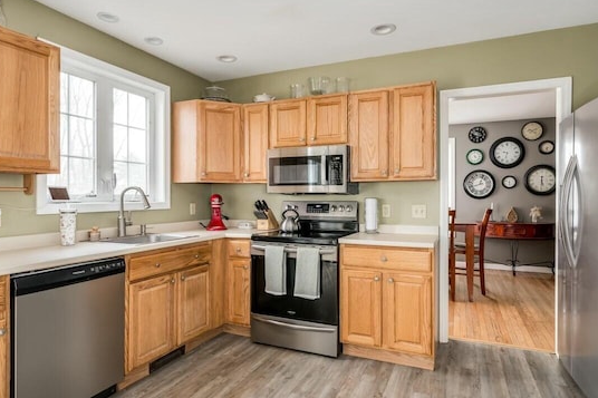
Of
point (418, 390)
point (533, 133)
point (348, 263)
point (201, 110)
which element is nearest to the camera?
point (418, 390)

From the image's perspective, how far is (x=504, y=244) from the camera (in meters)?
6.28

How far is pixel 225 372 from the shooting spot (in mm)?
2708

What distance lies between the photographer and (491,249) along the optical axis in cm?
637

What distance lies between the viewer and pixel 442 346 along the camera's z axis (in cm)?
320

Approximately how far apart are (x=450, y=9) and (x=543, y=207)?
4692mm

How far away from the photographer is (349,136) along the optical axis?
3294mm

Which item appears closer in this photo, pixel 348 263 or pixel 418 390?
pixel 418 390

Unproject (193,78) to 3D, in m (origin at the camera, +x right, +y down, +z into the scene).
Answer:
(-1.09, -1.25, 4.02)

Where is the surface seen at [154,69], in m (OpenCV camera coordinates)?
(-1.31, -1.17, 3.51)

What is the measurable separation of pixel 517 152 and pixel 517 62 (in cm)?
367

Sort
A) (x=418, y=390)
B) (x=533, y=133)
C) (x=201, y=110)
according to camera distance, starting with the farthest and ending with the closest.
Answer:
(x=533, y=133) > (x=201, y=110) > (x=418, y=390)

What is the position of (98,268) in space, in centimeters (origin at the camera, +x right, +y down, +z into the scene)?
(-117, 41, 224)

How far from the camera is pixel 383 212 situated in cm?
343

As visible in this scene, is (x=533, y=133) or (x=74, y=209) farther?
(x=533, y=133)

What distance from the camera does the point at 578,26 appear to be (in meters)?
2.87

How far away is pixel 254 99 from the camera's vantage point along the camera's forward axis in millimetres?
3807

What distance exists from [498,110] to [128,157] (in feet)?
16.5

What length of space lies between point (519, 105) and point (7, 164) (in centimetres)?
570

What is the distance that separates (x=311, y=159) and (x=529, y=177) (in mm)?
4524

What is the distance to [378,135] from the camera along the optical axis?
3181 mm

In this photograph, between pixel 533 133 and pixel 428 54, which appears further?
pixel 533 133

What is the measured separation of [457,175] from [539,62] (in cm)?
382
